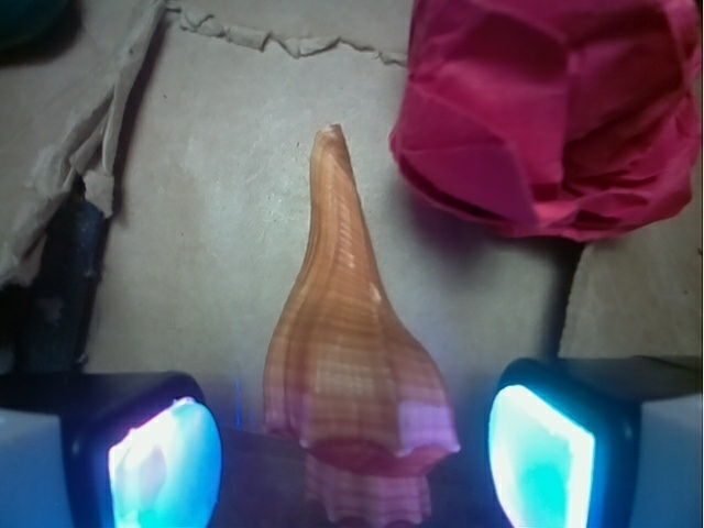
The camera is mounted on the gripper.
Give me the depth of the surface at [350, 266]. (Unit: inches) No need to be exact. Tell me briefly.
It's about 3 in away.
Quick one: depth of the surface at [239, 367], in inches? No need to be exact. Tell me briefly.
Roughly 3 in from the viewpoint.
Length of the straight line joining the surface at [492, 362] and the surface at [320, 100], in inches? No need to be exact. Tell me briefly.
Approximately 3 in.
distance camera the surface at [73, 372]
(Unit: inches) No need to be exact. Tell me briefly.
Maybe 3 in.
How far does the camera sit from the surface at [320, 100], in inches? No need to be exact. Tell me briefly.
Maybe 3 in.
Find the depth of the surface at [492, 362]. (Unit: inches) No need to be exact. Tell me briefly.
Around 3 in.
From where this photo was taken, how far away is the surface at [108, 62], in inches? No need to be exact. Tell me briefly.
The surface at [108, 62] sits about 3 in away.
